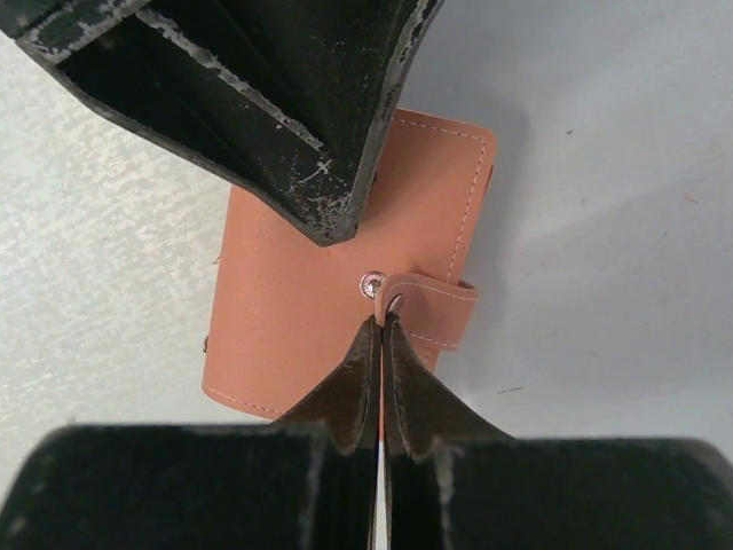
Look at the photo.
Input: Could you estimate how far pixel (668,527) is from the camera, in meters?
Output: About 0.03 meters from the camera.
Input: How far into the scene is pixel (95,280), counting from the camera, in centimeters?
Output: About 18 centimeters from the camera.
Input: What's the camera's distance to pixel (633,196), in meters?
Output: Depth: 0.16 meters.
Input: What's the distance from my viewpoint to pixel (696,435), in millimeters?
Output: Around 183 millimeters.
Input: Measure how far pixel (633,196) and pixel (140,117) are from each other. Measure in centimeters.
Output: 15 centimeters or so.
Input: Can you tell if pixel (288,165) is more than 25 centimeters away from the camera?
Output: no
